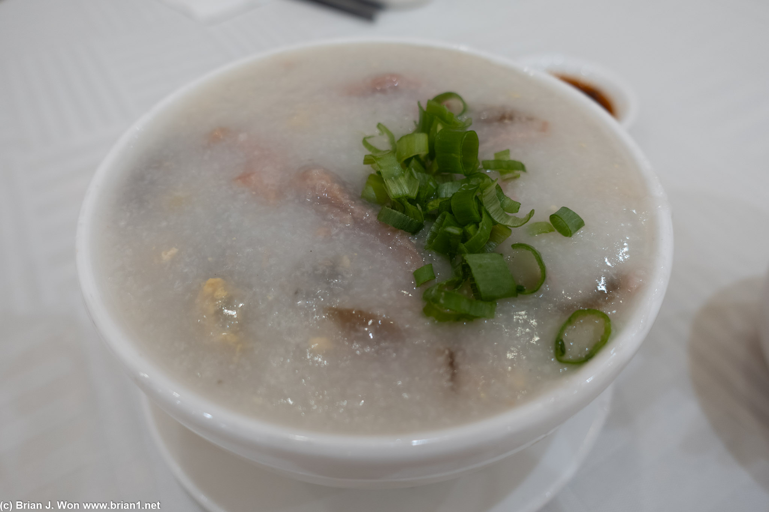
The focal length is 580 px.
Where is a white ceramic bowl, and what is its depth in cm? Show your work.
Position in the image: (377, 448)
Edges: (118, 356), (640, 342)
Size in the image = √((640 − 118)² + (356 − 342)²) = 522 px
True size ≈ 13.2 cm
Depth = focal length × true size ÷ size in the image = 580 × 13.2 ÷ 522 = 14.7 cm
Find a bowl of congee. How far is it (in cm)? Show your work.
Position in the image: (372, 256)
Edges: (77, 261), (667, 256)
Size in the image = √((667 − 77)² + (261 − 256)²) = 590 px
True size ≈ 18.1 cm
Depth = focal length × true size ÷ size in the image = 580 × 18.1 ÷ 590 = 17.8 cm
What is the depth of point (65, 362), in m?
0.240
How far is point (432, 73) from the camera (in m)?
0.253
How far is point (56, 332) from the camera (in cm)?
25.0
